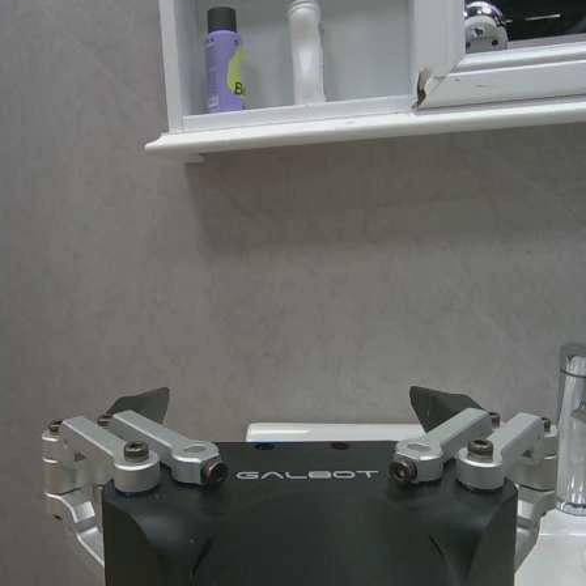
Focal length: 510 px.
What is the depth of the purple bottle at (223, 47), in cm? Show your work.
Actual span ≈ 11.9 cm
Edge pixels: (222, 6), (227, 111)
Apparent span = √((227 − 222)² + (111 − 6)²) = 105 px
Depth = focal length × actual span ÷ apparent span = 510 × 11.9 ÷ 105 = 57.8 cm
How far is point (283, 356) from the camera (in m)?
0.70
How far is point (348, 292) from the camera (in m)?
0.67
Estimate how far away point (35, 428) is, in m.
0.78
